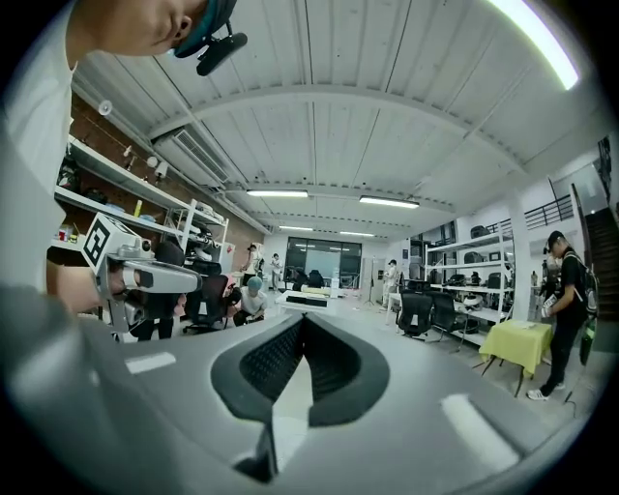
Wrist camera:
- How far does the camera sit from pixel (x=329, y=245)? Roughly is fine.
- 4.5 m
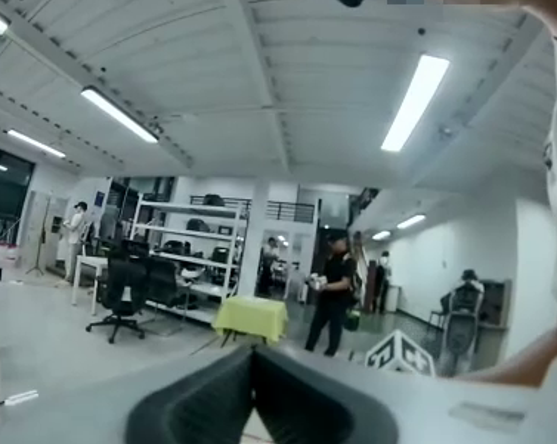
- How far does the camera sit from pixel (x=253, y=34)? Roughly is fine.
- 1.5 m
